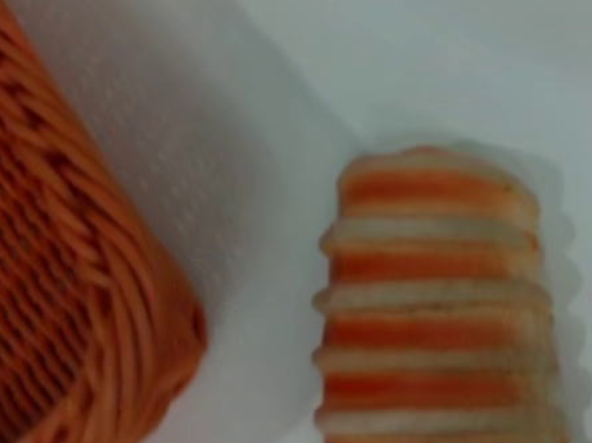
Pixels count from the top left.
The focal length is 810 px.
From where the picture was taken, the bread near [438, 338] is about 212 mm away.
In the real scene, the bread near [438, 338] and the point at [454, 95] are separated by 84 mm, point to point.
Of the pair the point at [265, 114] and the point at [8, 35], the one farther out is the point at [265, 114].
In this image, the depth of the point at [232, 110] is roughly 282 mm.
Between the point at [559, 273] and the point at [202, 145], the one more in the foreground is the point at [559, 273].
